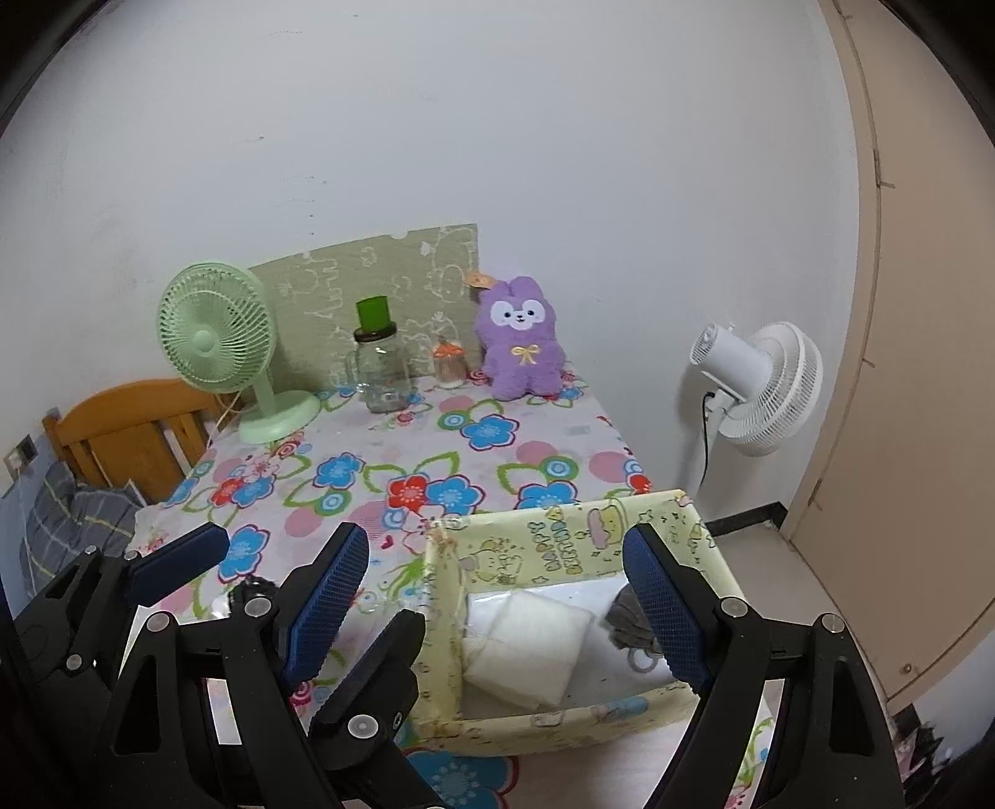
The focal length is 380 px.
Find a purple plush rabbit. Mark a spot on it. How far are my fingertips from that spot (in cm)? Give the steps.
Where the fingertips would meet: pixel (497, 532), depth ≈ 12.9 cm
Purple plush rabbit: pixel (521, 340), depth ≈ 60.3 cm
Ahead = object depth − fingertip depth = 60.3 − 12.9 = 47.4 cm
Right of the fingertips ≈ 4.2 cm
Down from the fingertips ≈ -17.5 cm
Total distance = √(ahead² + right² + down²) = √(47.4² + 4.2² + (-17.5)²) = 50.7 cm
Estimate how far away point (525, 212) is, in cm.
61.0
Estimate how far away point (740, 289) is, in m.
0.707
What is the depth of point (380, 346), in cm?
56.9
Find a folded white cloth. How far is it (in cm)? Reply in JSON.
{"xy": [529, 648], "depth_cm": 23.6}
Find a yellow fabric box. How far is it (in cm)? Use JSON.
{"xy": [560, 725], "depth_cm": 13.7}
